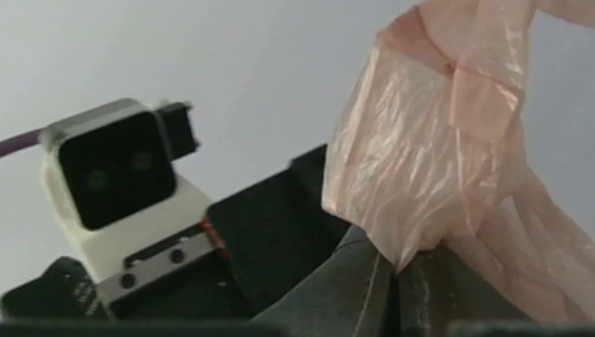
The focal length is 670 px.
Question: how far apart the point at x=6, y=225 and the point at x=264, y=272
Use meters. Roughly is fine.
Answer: 0.59

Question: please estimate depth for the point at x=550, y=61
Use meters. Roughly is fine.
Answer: 0.62

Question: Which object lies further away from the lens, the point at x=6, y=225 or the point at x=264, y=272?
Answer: point at x=6, y=225

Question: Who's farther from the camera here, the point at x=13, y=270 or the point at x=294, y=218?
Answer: point at x=13, y=270

